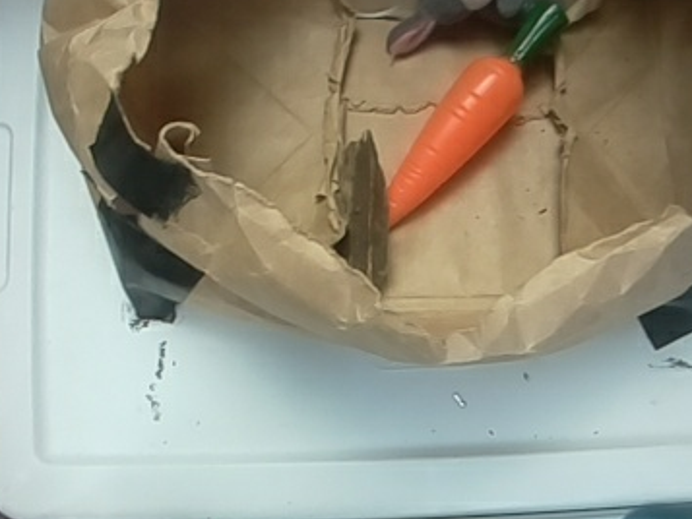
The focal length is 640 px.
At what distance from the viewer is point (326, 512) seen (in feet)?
0.880

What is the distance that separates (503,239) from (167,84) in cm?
17.4

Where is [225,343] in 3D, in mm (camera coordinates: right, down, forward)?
(-54, 37, 286)

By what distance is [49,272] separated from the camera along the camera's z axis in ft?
0.973

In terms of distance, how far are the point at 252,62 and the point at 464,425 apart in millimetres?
195

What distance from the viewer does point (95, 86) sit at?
0.603 feet

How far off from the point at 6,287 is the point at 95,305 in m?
0.044

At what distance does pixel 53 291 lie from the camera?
0.295 m

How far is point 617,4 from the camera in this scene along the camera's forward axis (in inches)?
12.24

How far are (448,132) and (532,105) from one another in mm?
51

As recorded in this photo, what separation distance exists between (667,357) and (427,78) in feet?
0.558

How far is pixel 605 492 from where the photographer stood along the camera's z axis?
0.878ft

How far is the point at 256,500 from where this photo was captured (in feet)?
0.887

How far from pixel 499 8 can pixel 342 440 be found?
0.205 meters

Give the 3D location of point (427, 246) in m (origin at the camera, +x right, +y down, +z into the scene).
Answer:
(0.037, -0.006, 0.296)

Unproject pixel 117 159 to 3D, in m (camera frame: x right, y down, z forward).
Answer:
(-0.062, -0.027, 0.175)

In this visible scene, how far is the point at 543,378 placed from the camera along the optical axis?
279 millimetres

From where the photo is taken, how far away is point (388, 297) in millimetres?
290
